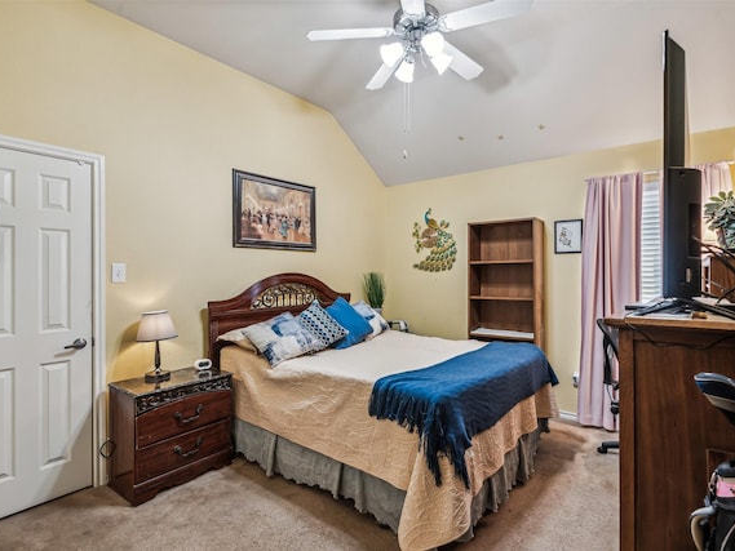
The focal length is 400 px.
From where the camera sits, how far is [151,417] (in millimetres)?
2506

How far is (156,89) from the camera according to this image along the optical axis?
118 inches

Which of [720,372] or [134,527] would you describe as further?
[134,527]

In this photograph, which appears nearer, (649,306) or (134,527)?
(649,306)

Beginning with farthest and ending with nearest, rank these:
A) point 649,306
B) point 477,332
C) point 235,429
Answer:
point 477,332, point 235,429, point 649,306

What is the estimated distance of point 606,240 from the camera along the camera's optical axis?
3344mm

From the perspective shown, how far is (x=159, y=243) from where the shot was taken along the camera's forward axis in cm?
302

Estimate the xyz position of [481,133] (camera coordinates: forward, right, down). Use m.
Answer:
(3.78, 1.09, -1.36)

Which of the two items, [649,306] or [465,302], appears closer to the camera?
[649,306]

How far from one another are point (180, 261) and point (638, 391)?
303 cm

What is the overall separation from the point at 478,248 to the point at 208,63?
9.76 ft

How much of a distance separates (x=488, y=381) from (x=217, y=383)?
6.18 ft

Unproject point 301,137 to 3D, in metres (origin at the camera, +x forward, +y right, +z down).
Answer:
(4.00, -0.65, -1.38)

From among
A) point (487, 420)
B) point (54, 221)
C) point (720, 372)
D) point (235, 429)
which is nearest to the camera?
point (720, 372)

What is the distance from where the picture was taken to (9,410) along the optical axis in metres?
2.40

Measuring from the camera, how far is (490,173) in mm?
4125

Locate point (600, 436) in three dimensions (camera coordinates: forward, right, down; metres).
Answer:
(3.21, 1.93, 1.33)

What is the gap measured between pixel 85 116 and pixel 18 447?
6.75ft

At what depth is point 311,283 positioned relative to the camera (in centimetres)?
402

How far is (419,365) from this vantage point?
2.62 meters

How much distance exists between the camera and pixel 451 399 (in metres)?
1.94

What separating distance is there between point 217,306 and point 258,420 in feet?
3.26

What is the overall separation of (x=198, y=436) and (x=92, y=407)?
697 mm
